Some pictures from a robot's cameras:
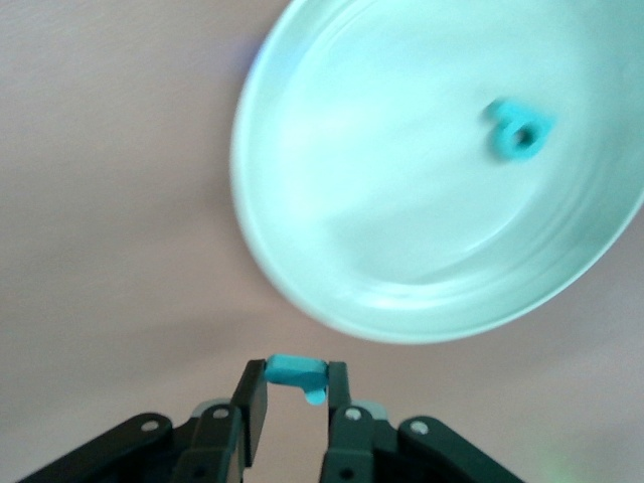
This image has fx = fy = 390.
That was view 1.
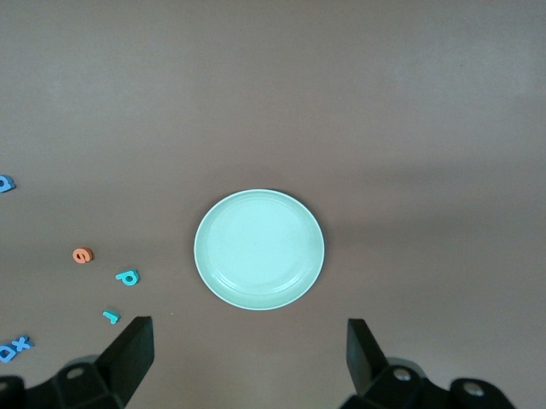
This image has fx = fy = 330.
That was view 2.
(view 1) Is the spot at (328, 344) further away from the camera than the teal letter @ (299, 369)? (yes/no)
yes

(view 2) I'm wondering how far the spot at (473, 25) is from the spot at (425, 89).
10.2 centimeters

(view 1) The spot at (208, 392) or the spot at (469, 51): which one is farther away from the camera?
the spot at (208, 392)

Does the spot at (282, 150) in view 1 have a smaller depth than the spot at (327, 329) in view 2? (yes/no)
yes

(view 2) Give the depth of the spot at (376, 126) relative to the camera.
48.2 centimeters

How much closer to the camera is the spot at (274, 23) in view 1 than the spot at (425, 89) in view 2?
30.6 centimeters

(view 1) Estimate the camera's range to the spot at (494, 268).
22.5 centimeters

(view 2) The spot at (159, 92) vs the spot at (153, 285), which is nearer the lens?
the spot at (159, 92)

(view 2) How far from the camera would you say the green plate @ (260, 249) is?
52.4 centimeters

